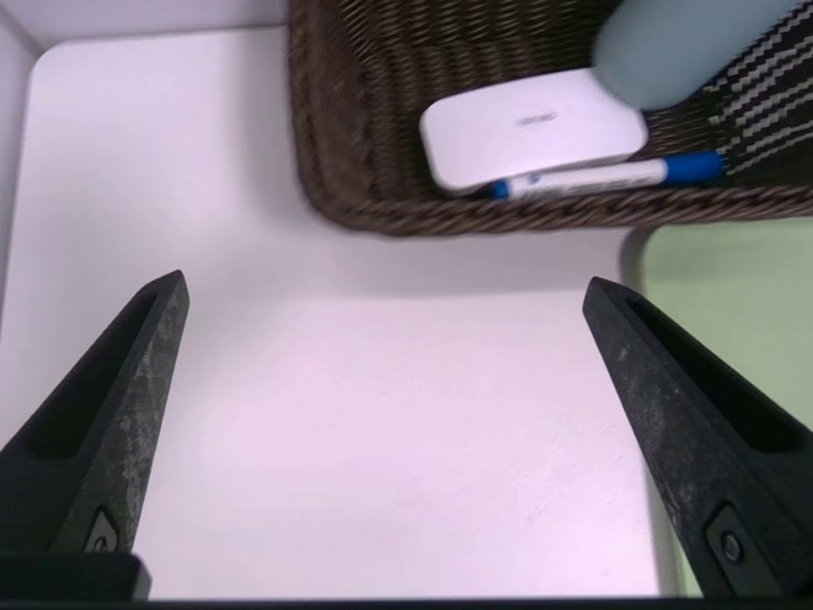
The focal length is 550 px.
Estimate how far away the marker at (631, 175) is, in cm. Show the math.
True size ≈ 14.8 cm
Opposite edges: (488, 193), (721, 164)
Apparent size = √((721 - 488)² + (193 - 164)²) = 235 px
Distance from the camera = focal length × true size / apparent size = 550 × 14.8 / 235 = 34.6 cm
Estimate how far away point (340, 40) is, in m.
0.352
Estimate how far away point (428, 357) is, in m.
0.352
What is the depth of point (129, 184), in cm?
39.6
